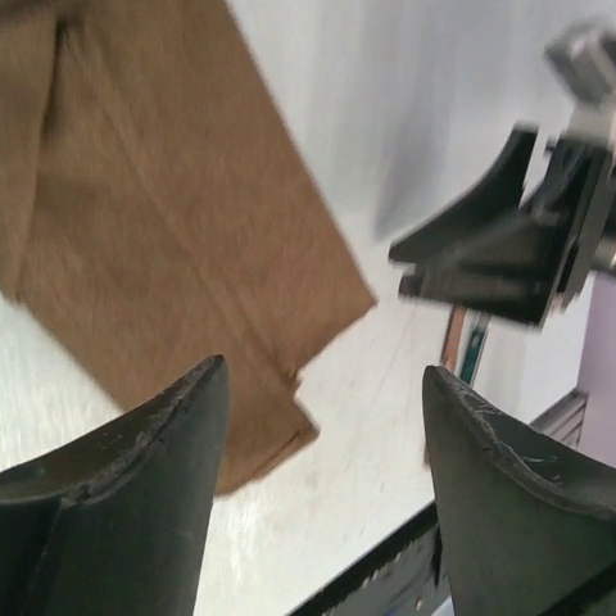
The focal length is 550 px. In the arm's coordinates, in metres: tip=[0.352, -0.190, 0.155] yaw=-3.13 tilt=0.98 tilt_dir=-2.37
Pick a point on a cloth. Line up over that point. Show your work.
Cloth: pixel (73, 125)
Where the gripper would land: (108, 298)
Error right in the picture ≈ -0.004 m
Error up in the picture ≈ 0.070 m
Picture right, in the arm's axes = (cos(yaw), sin(yaw)) = (cos(-3.13), sin(-3.13)) = (-1.000, -0.012)
Picture up, in the arm's axes = (-sin(yaw), cos(yaw)) = (0.012, -1.000)
Move = error right * picture right + error up * picture up = -0.004 * (-1.000, -0.012) + 0.070 * (0.012, -1.000) = (0.005, -0.070) m
Goal = tip + move = (0.352, -0.190) + (0.005, -0.070) = (0.357, -0.260) m
Distance to move = sqrt(0.005^2 + (-0.070)^2) = 0.070 m
Lined up already (within 0.02 m)? 0.070 >= 0.02, so no
